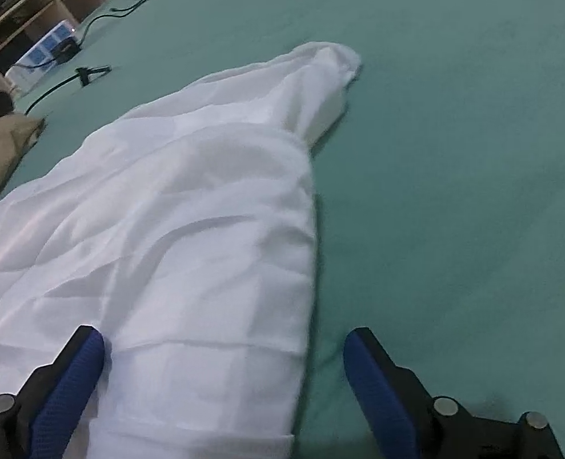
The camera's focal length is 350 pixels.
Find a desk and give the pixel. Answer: [27, 4]
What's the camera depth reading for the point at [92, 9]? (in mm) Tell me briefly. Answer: Looking through the camera, the point at [92, 9] is about 1457 millimetres away.
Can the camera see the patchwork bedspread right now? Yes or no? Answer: no
